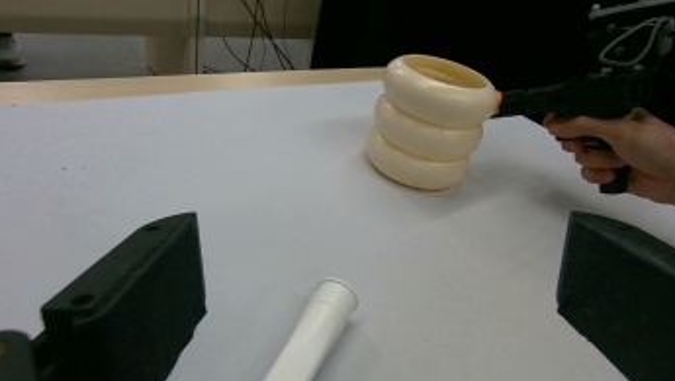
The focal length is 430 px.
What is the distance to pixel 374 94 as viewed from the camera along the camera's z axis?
1.936 feet

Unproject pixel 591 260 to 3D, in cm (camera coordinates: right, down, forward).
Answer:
(5.2, 1.4, 8.4)

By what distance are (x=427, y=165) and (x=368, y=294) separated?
151mm

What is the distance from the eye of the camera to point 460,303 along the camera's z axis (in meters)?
0.287

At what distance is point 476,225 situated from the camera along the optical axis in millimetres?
371

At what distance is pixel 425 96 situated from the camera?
13.72 inches

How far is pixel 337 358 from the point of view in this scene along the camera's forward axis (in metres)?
0.231

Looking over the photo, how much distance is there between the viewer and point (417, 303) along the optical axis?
27.8 centimetres

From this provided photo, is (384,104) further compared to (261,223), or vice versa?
(384,104)

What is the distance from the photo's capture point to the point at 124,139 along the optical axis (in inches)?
14.32

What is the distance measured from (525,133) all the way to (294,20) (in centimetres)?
161.7

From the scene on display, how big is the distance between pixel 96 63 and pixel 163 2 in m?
0.775

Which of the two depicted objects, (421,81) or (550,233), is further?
(550,233)

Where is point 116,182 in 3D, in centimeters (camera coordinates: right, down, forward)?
(-16.2, -0.6, 31.5)

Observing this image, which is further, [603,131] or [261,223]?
[603,131]

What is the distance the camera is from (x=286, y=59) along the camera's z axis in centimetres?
207.2

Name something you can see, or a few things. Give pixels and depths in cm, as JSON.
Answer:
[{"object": "tube", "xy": [302, 364], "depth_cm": 20.2}]

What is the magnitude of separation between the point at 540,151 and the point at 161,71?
6.586 feet
